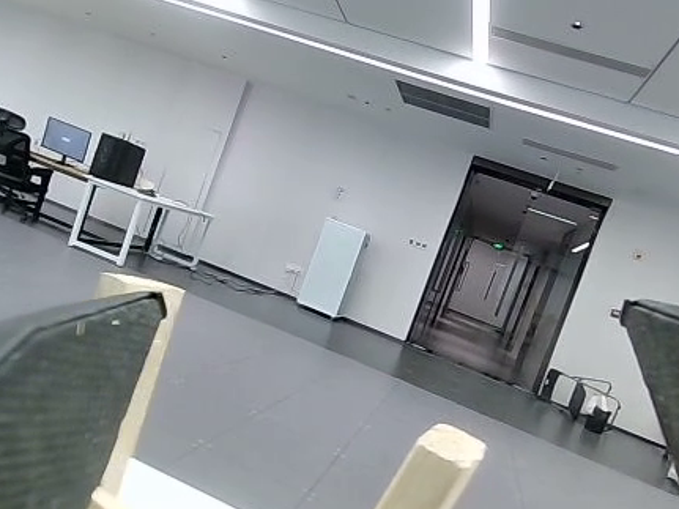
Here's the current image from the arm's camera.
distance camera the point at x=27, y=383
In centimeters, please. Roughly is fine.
6
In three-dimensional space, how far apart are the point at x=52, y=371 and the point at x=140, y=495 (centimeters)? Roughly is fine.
46
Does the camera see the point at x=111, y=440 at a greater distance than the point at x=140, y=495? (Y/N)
N
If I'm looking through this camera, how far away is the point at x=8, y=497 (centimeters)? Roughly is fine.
6
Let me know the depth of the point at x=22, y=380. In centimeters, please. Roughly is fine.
6
